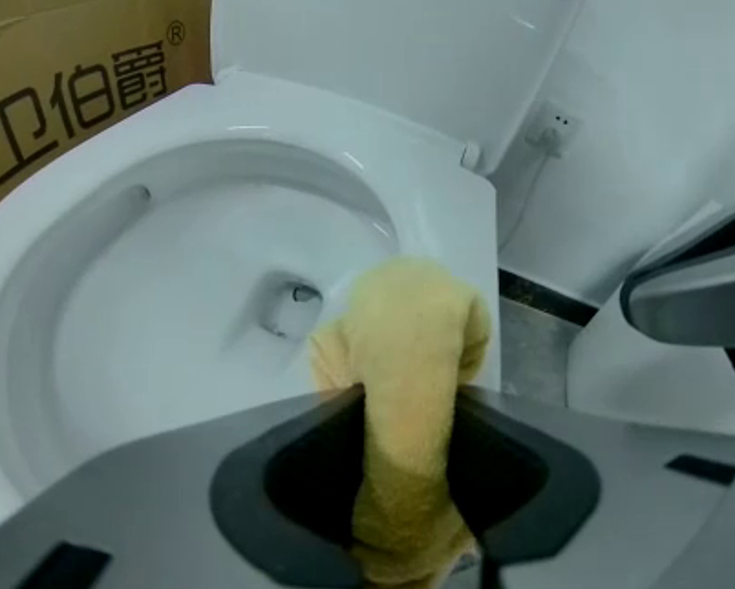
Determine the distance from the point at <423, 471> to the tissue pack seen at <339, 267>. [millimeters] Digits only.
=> not in the image
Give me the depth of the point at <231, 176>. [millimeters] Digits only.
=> 280
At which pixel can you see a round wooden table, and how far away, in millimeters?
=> no round wooden table visible
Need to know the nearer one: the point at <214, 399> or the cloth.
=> cloth
